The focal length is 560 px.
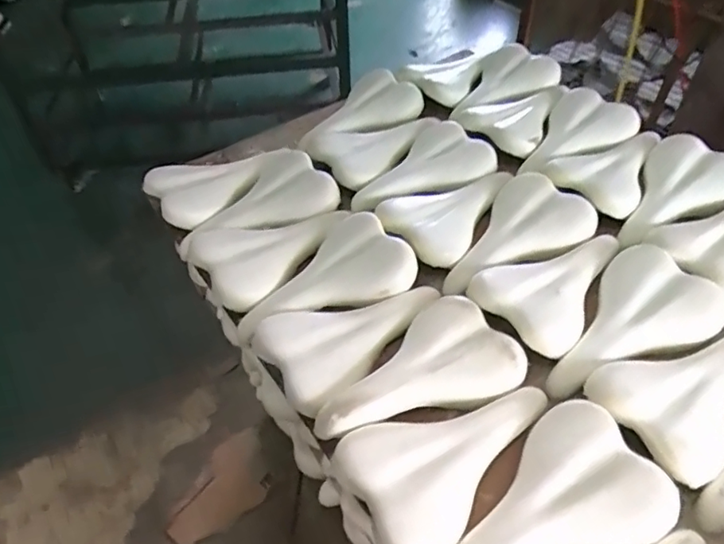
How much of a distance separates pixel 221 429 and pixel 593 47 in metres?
2.18

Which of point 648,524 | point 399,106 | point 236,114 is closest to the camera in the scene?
point 648,524

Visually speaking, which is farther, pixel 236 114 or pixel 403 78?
pixel 236 114

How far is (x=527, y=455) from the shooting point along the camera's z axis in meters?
0.62

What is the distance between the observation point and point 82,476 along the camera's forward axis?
1.52m

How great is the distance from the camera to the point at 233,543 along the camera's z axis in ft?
4.58

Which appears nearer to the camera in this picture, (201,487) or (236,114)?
(201,487)

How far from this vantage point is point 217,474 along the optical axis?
1500 millimetres

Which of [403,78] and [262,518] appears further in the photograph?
[262,518]

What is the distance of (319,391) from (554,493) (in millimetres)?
276

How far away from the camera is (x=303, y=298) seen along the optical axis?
76.5 centimetres

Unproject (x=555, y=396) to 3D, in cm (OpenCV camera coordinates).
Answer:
(23.8, 15.3, 69.2)

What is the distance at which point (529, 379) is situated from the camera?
2.321ft

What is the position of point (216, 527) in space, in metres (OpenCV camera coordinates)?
(-0.373, 0.653, 1.437)

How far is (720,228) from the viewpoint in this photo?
836 mm

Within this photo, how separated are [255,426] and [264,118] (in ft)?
4.91

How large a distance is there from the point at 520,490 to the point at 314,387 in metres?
0.25

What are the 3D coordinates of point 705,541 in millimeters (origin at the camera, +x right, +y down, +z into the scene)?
(347, 272, 567)

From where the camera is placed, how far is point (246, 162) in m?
1.00

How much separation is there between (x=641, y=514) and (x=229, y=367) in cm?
142.2

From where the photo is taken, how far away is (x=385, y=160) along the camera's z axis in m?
0.97

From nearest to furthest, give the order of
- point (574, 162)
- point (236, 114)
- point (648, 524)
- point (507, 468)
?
point (648, 524), point (507, 468), point (574, 162), point (236, 114)

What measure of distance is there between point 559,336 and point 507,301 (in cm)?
7.9
